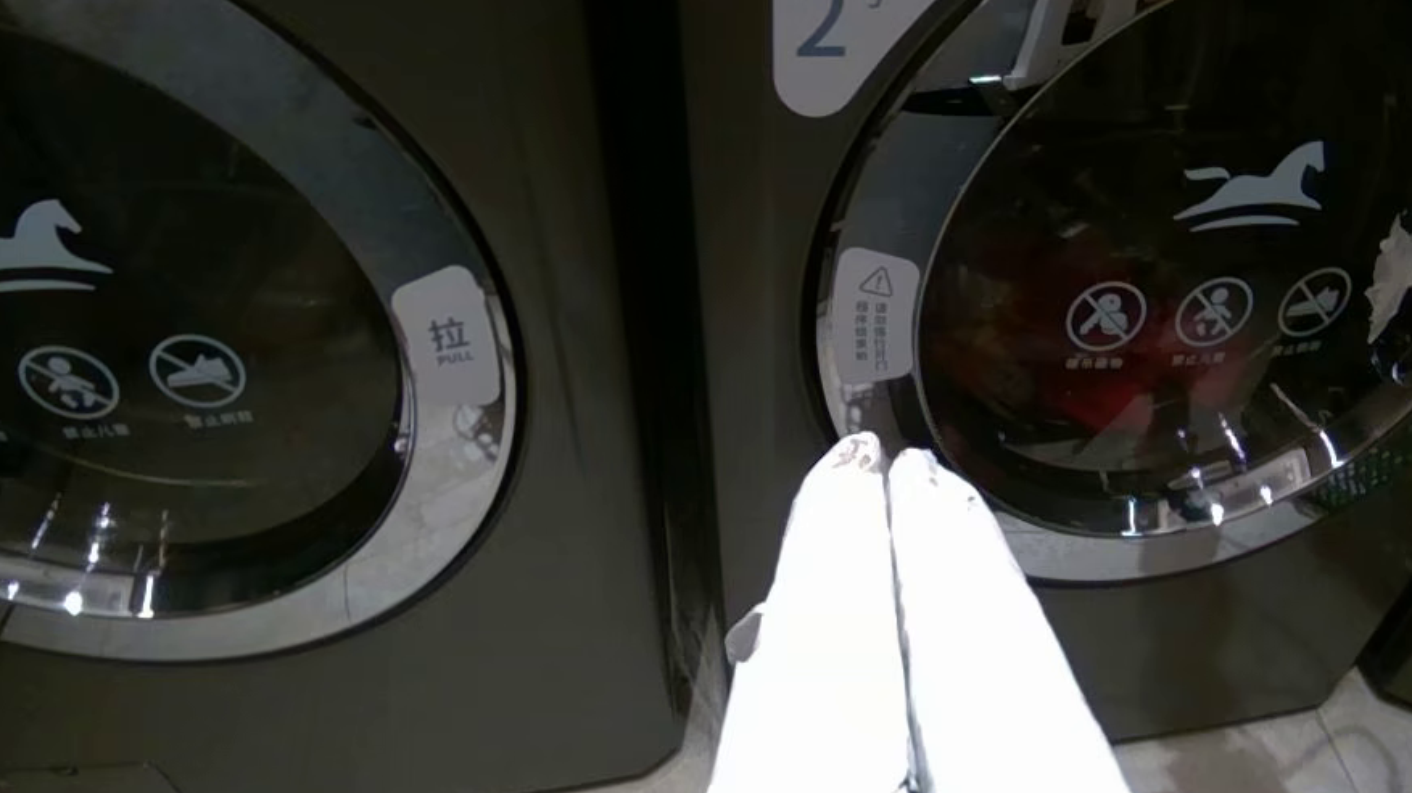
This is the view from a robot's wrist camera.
For a 0.11 meters opening, is the label seen at x=440, y=304 narrow enough? yes
Distance of the label seen at x=440, y=304 from the lens? 0.647 meters
